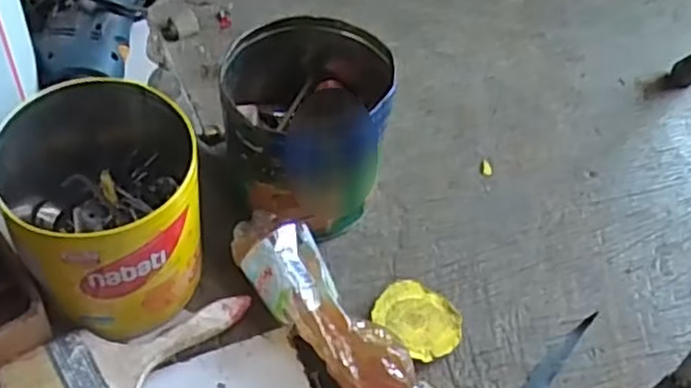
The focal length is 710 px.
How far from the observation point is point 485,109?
80.3 centimetres

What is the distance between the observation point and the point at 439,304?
0.653 meters

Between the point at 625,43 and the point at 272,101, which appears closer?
the point at 272,101

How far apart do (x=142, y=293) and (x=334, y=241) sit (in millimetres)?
210

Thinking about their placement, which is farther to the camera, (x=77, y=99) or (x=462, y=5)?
(x=462, y=5)

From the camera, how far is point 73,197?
0.618 meters

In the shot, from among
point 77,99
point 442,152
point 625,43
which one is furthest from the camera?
point 625,43

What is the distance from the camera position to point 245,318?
0.606 m

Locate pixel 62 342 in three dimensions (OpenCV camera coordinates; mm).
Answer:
(-221, 117, 545)

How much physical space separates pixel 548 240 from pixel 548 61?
0.254 metres

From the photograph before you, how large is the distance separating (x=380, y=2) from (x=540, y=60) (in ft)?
0.674

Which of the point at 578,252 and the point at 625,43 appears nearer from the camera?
the point at 578,252

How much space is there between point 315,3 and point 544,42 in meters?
0.282

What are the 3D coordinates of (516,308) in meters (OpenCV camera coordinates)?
(0.158, 0.106, 0.664)

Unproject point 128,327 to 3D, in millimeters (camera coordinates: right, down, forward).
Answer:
(-175, 108, 564)

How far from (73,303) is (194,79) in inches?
13.91

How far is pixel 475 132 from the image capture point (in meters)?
0.782

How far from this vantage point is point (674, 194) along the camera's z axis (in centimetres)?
75.8

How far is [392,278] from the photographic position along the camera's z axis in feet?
2.195

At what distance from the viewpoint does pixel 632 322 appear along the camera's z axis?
66.3cm

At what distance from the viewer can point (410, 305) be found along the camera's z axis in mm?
649

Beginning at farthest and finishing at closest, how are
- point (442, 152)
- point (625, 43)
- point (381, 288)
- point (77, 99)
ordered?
1. point (625, 43)
2. point (442, 152)
3. point (381, 288)
4. point (77, 99)

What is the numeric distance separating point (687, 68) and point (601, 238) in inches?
10.17
